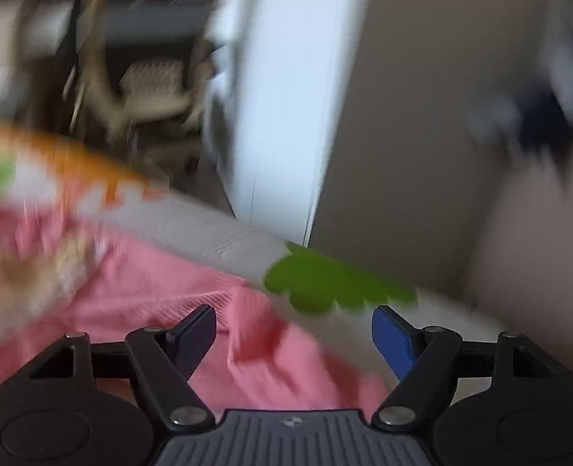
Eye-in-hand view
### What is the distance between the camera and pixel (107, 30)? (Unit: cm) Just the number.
84

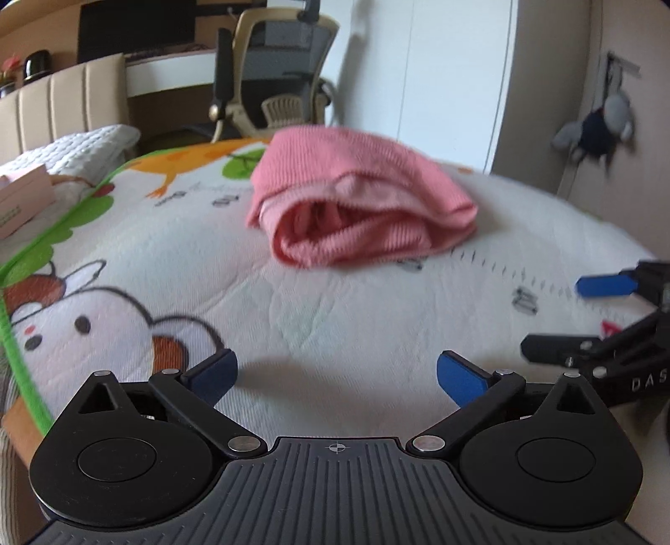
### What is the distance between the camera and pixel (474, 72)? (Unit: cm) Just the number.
64

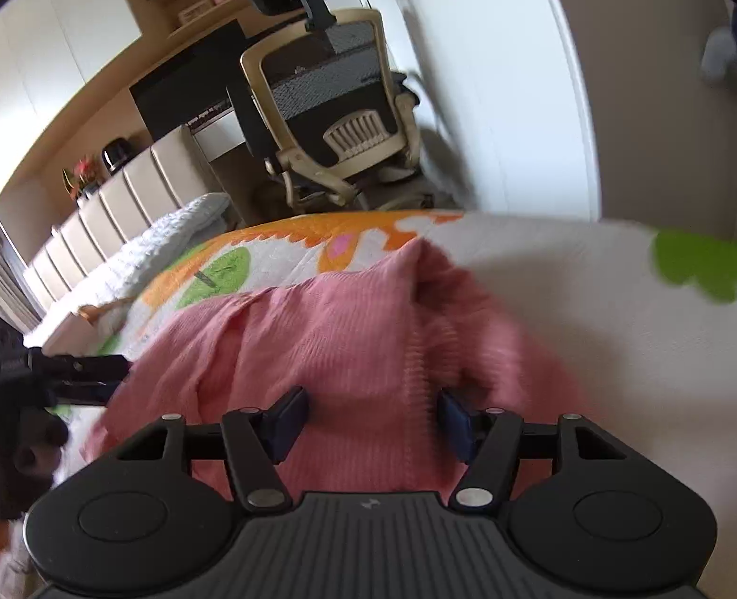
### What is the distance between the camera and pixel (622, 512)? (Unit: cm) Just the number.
4

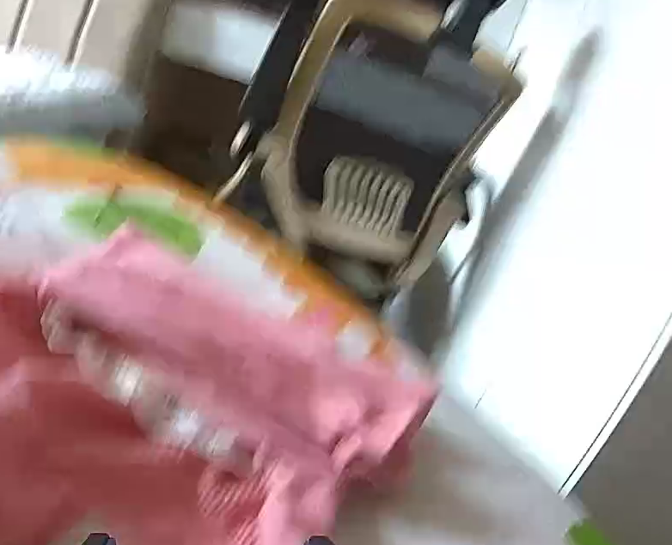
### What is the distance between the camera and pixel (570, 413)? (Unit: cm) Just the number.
81

